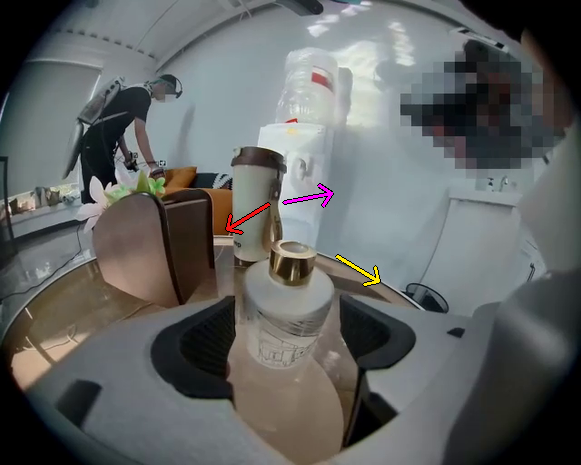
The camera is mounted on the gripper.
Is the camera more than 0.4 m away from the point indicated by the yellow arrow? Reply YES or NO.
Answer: NO.
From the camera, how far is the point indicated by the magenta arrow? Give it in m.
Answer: 0.764 m.
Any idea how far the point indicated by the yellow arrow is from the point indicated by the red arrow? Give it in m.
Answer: 0.985 m.
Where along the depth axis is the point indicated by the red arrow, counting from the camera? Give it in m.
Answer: 0.976 m.
